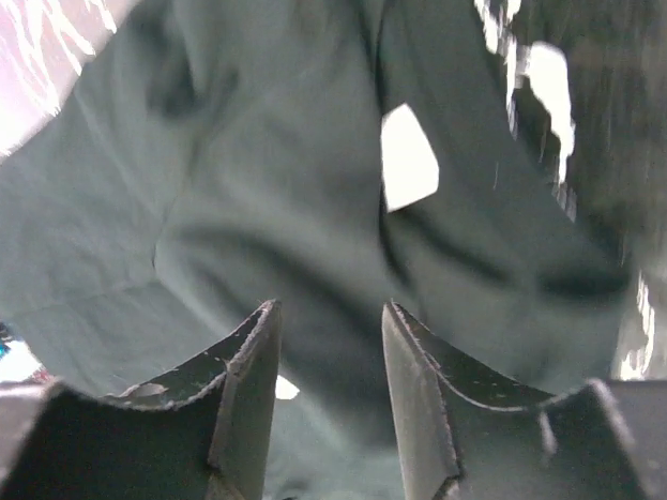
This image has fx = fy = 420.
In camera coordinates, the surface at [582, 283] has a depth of 15.3 centimetres.
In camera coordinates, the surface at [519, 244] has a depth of 16.0 centimetres.
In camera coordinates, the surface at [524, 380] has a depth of 18.5 centimetres.
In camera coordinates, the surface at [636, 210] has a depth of 13.5 centimetres.
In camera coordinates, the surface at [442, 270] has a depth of 18.2 centimetres.
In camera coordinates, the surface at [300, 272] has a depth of 22.5 centimetres.
